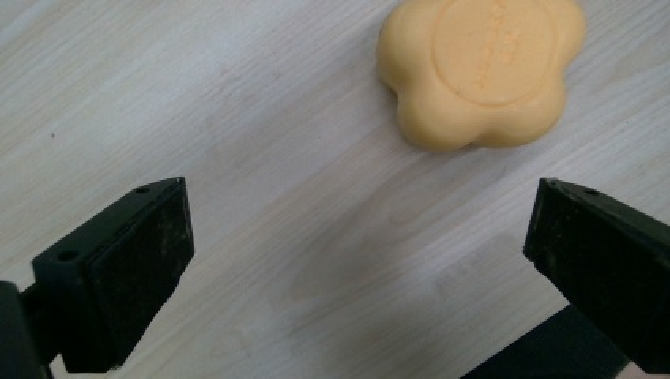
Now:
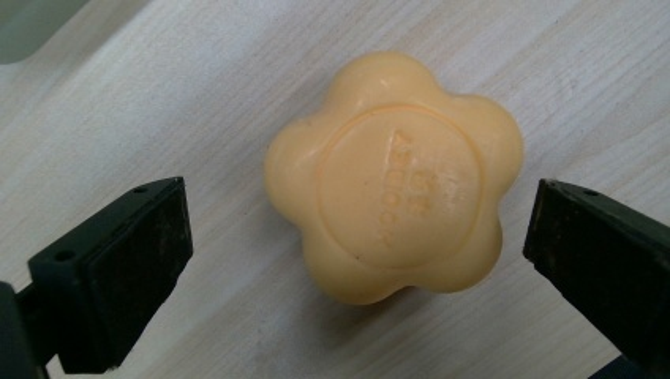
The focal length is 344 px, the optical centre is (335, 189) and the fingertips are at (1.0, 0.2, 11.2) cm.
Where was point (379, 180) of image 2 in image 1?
[479, 34]
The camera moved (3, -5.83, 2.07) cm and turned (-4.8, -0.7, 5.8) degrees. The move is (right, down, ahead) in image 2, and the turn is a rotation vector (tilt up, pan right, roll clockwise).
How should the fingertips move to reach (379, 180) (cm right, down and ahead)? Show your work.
In image 1: (479, 34)
Lens distortion: small
Corrected for the turn = (479, 34) rotated by (4.8, 0.7, -5.8) degrees = (472, -18)
Parallax in y = -18 − 180 = -198 px
Pixels from centre = -18 − 189 = -207 px
Depth = (focal length × move down − pixels from centre × move ahead) / parallax = (344 × (-5.83) − (-207) × 2.07) / (-198) = (-2005.52 − (-428.49)) / (-198) = -1577.03 / (-198) = 8.0 cm
Right of the camera = (x − centre x) × depth / focal length = (379 − 335) × 8.0 / 344 = 1.0 cm
Down from the camera = (y − centre y) × depth / focal length = (180 − 189) × 8.0 / 344 = -0.2 cm
Offset = (right, down, depth) − fingertips = (1.0, -0.2, 8.0) − (1.0, 0.2, 11.2) = (0.0, -0.4, -3.2) cm
If I closed now, would that point be between the fingertips? maybe
